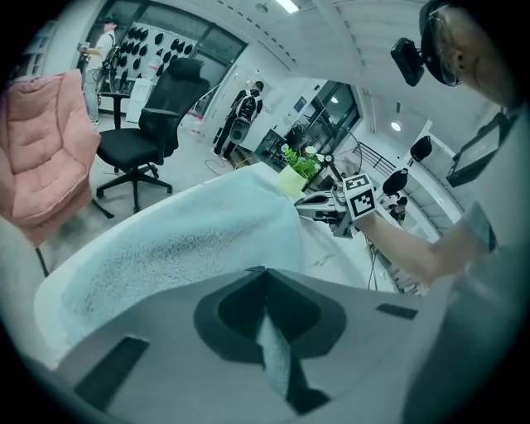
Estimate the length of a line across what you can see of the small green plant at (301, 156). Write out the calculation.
Physical span ~ 10.1 cm
Edge pixels: (291, 167), (312, 146)
Apparent span = sqrt((312 - 291)**2 + (167 - 146)**2) = 30 px
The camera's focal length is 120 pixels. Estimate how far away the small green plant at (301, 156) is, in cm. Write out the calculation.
Distance from the camera = focal length * physical span / apparent span = 120 * 10.1 / 30 = 40.4 cm
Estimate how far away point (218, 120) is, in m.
2.190
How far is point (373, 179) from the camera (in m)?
4.661
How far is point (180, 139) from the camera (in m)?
1.888
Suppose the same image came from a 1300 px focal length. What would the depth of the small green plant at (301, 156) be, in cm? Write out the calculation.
Distance from the camera = focal length * physical span / apparent span = 1300 * 10.1 / 30 = 437.7 cm
